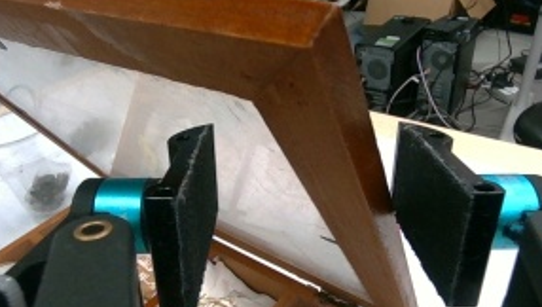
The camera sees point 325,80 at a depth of 6.8 cm.
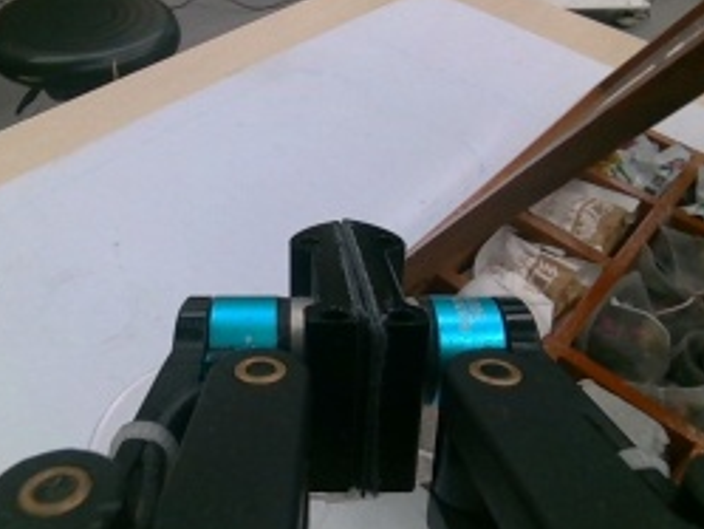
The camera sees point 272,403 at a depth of 7.0 cm.
